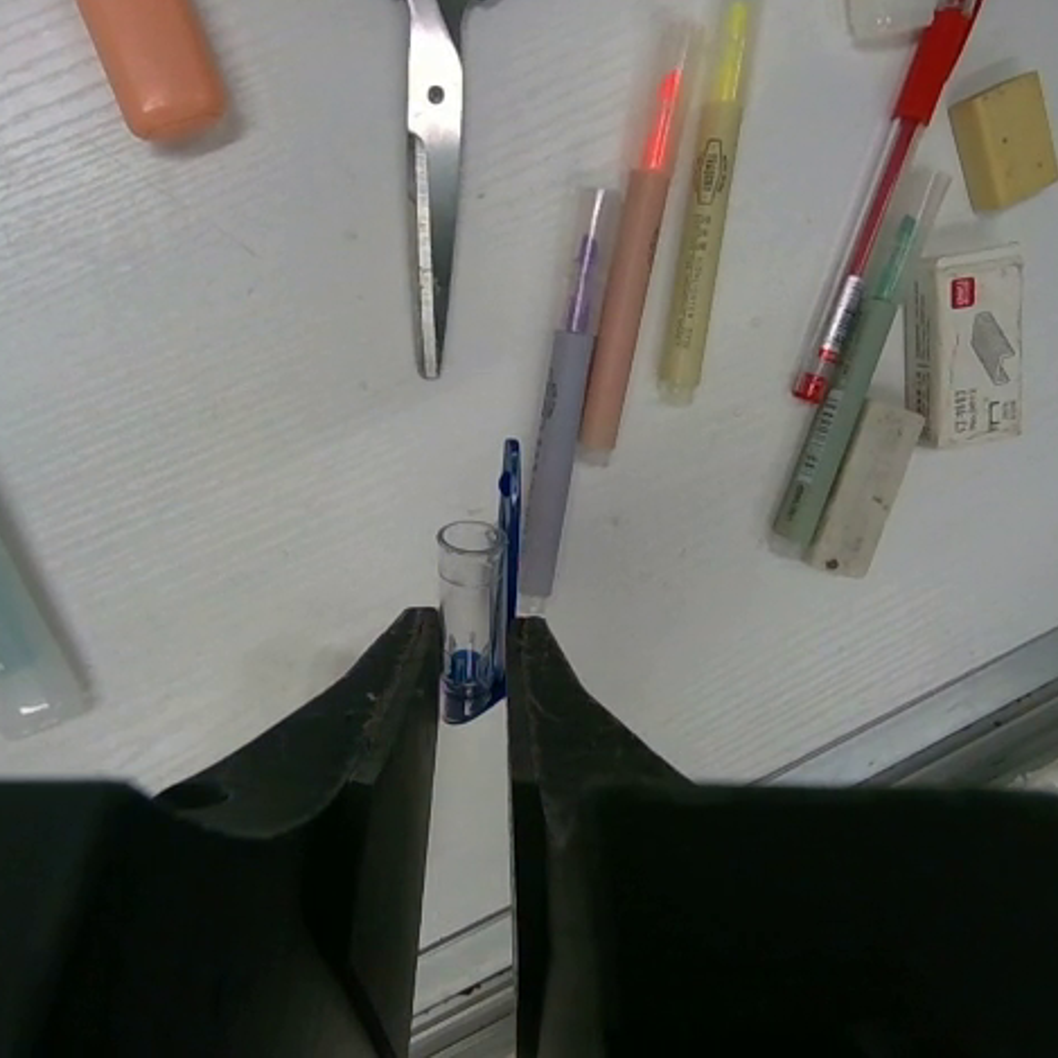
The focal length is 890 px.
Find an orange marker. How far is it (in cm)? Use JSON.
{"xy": [143, 21], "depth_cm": 19.4}
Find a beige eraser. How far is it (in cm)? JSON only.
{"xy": [1000, 127], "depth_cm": 24.7}
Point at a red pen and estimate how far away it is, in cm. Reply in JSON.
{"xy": [946, 37], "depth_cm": 24.3}
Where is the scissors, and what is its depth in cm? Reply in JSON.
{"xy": [434, 177], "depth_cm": 22.8}
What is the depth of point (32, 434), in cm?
22.5
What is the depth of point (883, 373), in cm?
27.0
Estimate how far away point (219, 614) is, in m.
0.246
